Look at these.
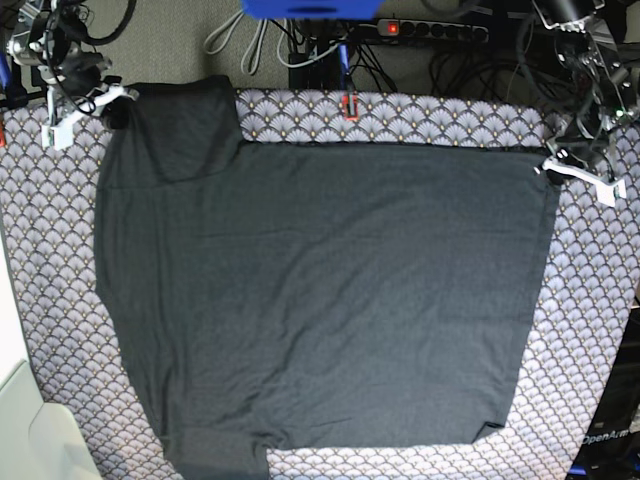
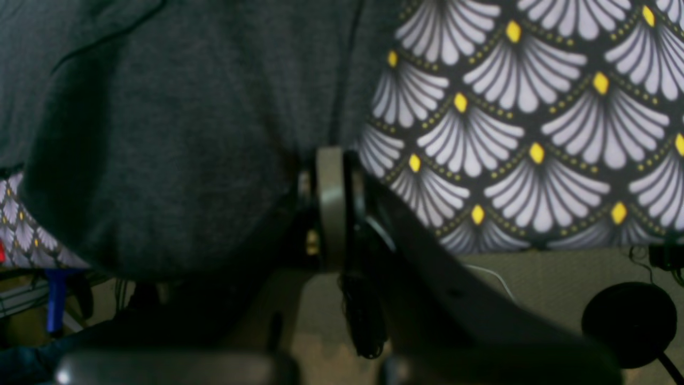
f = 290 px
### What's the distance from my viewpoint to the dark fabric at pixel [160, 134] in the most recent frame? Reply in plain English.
136 millimetres from the camera.

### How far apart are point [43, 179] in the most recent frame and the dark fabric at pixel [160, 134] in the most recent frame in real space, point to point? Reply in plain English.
Roughly 91 millimetres in a straight line.

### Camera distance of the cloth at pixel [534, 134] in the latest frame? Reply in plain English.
Estimated at 91 millimetres.

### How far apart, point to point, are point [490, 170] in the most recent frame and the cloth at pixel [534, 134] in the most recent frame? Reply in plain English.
My estimate is 17 millimetres.

